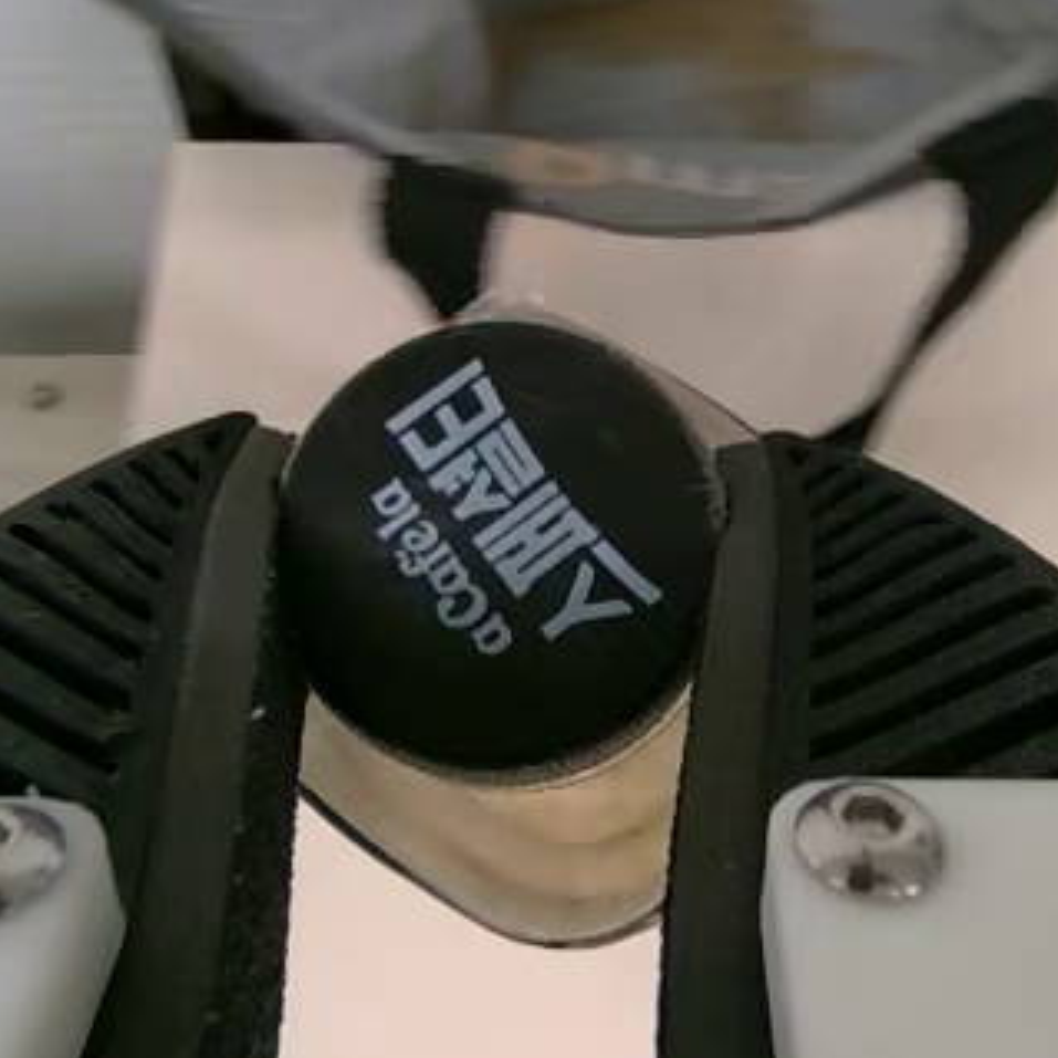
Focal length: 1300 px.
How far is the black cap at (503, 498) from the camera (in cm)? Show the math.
Real span ≈ 3.9 cm
Edges: (461, 771), (531, 322)
Apparent span = sqrt((531 - 461)^2 + (771 - 322)^2) = 454 px
Distance = focal length * real span / apparent span = 1300 * 3.9 / 454 = 11.2 cm
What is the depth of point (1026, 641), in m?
0.091
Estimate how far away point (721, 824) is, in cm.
7.8
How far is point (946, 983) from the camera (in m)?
0.061
